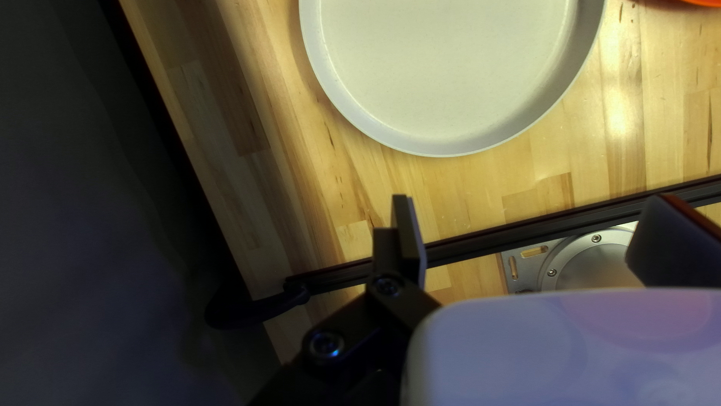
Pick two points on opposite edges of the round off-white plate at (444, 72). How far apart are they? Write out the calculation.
True size: about 22.3 cm
Opposite edges: (317, 78), (574, 78)
Size in pixels = 574 - 317 = 257 px
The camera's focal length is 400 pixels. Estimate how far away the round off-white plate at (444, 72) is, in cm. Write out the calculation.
Distance from the camera = focal length * true size / size in pixels = 400 * 22.3 / 257 = 34.7 cm
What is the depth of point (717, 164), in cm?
38.7
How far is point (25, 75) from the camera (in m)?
0.361
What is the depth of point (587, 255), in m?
0.394
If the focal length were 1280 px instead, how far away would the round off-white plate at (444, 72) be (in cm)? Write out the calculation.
Distance from the camera = focal length * true size / size in pixels = 1280 * 22.3 / 257 = 111.1 cm
